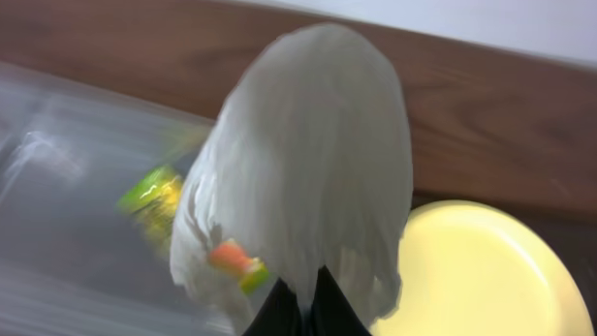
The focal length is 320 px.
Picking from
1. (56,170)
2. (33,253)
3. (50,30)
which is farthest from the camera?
(50,30)

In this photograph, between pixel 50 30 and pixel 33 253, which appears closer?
pixel 33 253

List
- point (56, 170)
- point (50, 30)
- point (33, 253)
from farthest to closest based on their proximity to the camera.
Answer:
point (50, 30) > point (56, 170) > point (33, 253)

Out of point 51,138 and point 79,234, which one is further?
point 51,138

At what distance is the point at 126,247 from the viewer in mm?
261

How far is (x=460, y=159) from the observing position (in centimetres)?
32.1

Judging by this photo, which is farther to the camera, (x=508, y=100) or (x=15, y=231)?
(x=508, y=100)

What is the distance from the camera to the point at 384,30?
367 millimetres

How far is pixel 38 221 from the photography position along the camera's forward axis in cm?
26.3

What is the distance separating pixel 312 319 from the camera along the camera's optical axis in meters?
0.06

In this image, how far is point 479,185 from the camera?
31.2 cm

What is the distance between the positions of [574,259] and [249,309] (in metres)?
0.30

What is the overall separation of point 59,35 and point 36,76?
0.176 feet

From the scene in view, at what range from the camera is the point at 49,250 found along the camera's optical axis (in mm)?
255

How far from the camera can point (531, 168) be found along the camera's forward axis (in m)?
0.32

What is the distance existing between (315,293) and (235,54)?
1.047 ft

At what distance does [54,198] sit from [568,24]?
520 mm

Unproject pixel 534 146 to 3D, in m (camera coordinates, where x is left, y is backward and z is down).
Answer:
(-0.255, -0.335, -0.023)

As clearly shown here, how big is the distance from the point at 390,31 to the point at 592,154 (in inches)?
10.27

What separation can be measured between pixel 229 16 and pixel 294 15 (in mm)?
75

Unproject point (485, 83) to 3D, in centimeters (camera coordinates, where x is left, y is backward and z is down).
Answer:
(-21.5, -35.9, -9.7)

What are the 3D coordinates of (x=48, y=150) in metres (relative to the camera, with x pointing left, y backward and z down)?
(0.226, -0.285, -0.016)

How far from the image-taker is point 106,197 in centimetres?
27.5
